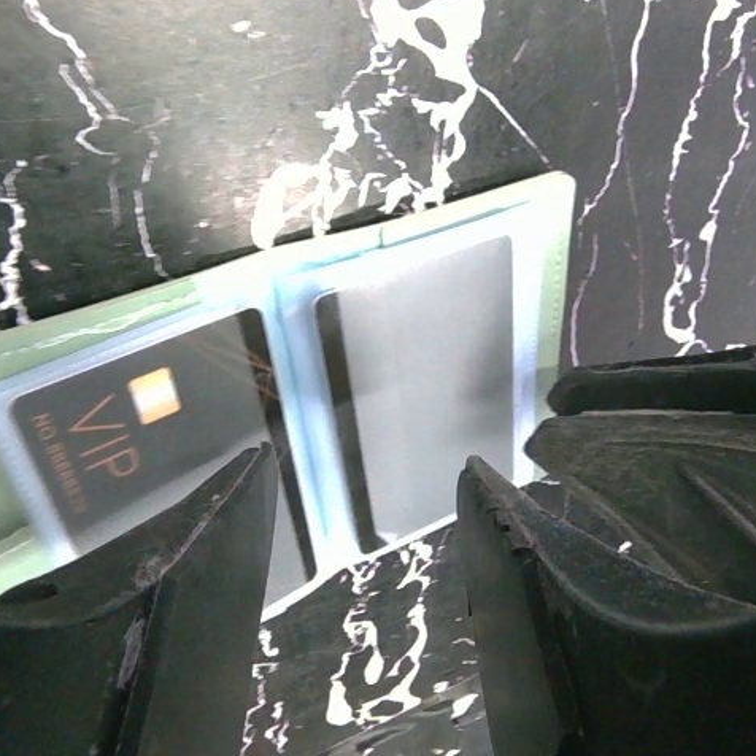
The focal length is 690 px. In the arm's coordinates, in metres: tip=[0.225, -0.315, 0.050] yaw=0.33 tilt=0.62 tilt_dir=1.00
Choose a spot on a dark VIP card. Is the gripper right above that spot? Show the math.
Dark VIP card: at (143, 415)
Going straight down, the gripper lands at: (311, 408)
Offset right in the picture ≈ -0.039 m
Offset up in the picture ≈ 0.011 m
Picture right, in the arm's axes = (cos(yaw), sin(yaw)) = (cos(0.33), sin(0.33)) = (0.946, 0.324)
Picture up, in the arm's axes = (-sin(yaw), cos(yaw)) = (-0.324, 0.946)
Move = offset right × picture right + offset up × picture up = -0.039 × (0.946, 0.324) + 0.011 × (-0.324, 0.946) = (-0.040, -0.002) m
Target = tip + move = (0.225, -0.315) + (-0.040, -0.002) = (0.185, -0.317) m
Distance to move = √((-0.040)² + (-0.002)²) = 0.040 m
Lined up (within 0.02 m)? 0.040 ≥ 0.02, so no
